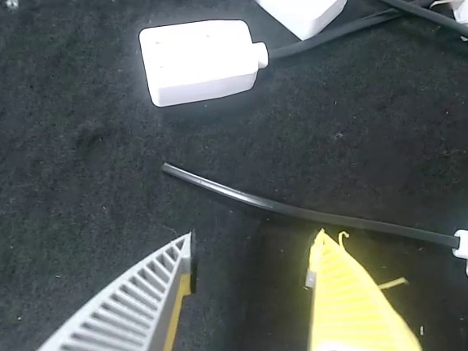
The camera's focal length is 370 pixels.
Sanity check: how long is the white socket block near 210,59 really? Answer in centimetres. Format: JSON Answer: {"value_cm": 5.5}
camera to the white socket block near 210,59 distance pls
Answer in centimetres. Format: JSON Answer: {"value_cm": 15.7}
